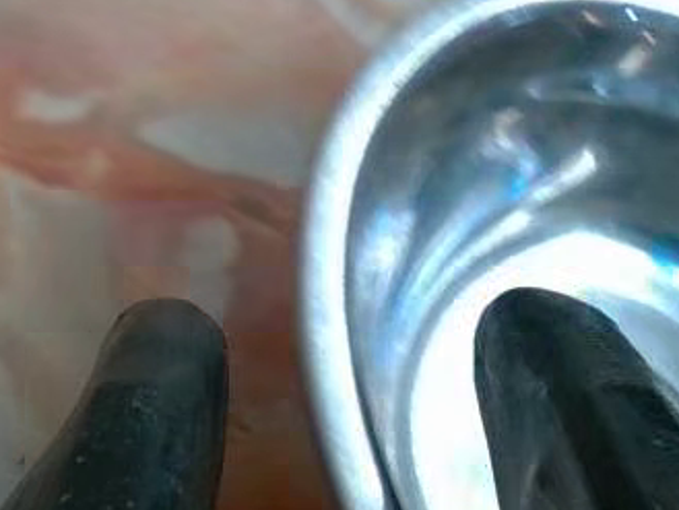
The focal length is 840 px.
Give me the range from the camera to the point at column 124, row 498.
The point at column 124, row 498 has a depth from the camera of 61 mm.
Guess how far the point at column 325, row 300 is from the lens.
Looking through the camera, the point at column 325, row 300 is about 107 mm away.
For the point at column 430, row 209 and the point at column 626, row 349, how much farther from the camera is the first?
The additional distance from the camera to the point at column 430, row 209, beyond the point at column 626, row 349, is 68 mm.
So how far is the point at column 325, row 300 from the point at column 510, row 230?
Measured in 3D, the distance from the point at column 325, row 300 to the point at column 510, row 230 is 71 mm.
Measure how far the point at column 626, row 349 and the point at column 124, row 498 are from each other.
The straight-line distance between the point at column 626, row 349 and the point at column 124, row 498 is 52 mm.
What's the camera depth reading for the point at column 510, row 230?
The camera is separated from the point at column 510, row 230 by 168 mm.
